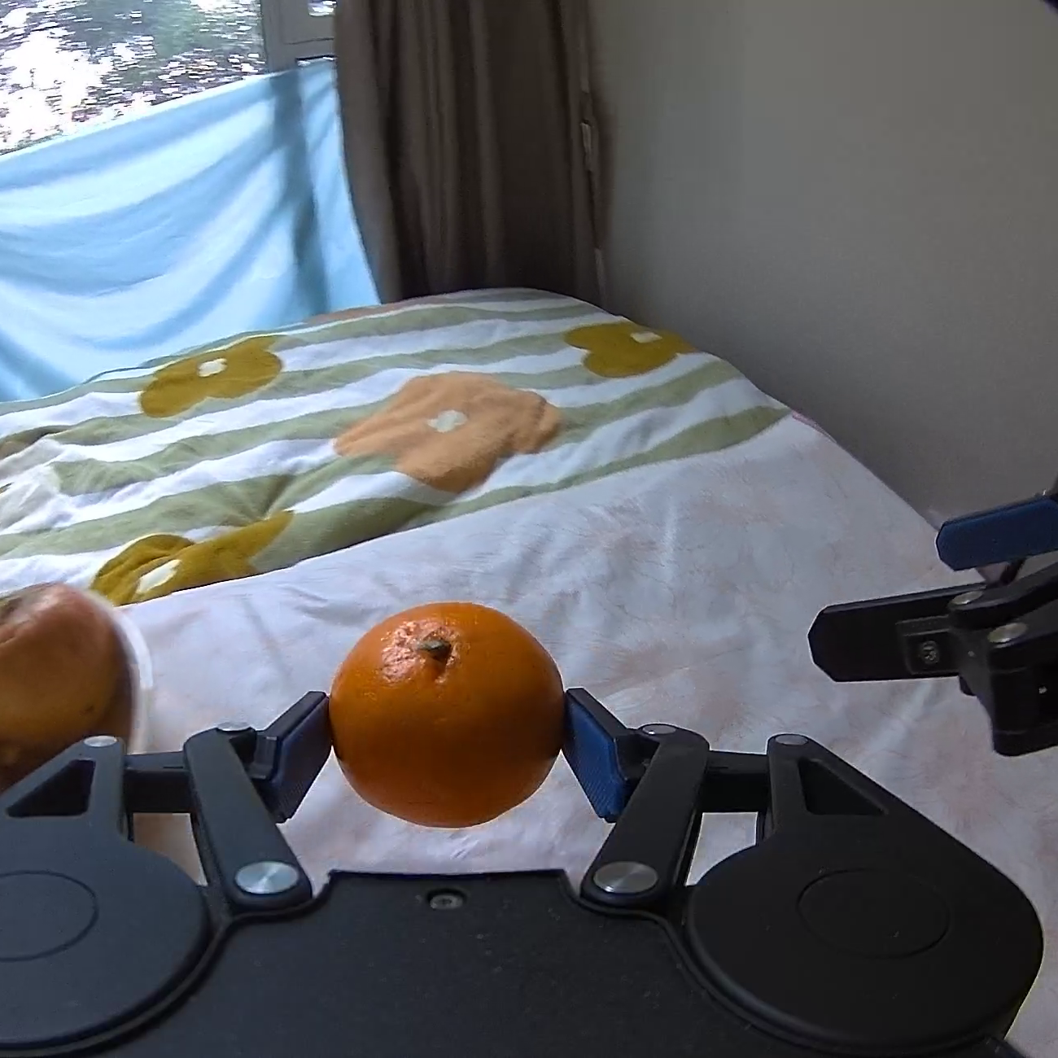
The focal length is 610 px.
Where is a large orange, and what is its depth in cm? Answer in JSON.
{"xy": [448, 703], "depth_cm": 12.3}
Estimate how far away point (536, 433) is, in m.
0.744
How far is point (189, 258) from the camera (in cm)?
121.1
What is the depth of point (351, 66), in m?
0.932
